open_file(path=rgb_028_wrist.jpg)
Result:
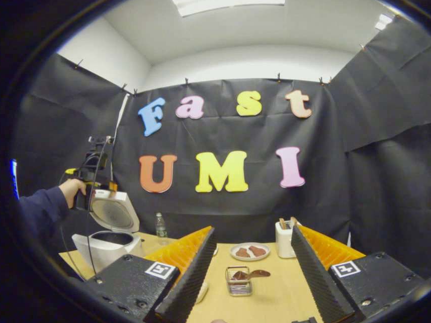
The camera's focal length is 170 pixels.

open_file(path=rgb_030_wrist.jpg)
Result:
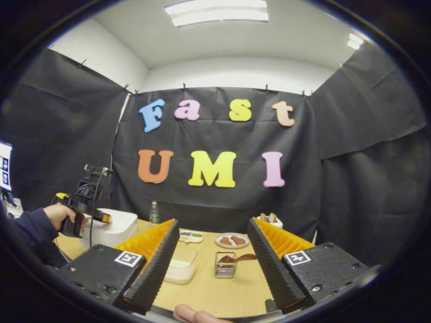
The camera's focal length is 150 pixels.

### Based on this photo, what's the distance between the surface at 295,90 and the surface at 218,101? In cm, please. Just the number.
95.6

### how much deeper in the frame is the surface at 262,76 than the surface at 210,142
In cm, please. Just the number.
49.3

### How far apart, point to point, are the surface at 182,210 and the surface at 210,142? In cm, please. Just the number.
66.4

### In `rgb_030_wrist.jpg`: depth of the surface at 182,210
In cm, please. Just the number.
106.1

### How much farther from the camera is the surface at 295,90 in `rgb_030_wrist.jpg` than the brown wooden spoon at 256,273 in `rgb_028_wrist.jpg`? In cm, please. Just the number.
103.8

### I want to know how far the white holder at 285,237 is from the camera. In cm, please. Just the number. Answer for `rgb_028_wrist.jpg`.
57.4

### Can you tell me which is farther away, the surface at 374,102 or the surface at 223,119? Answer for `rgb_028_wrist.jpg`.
surface at 223,119

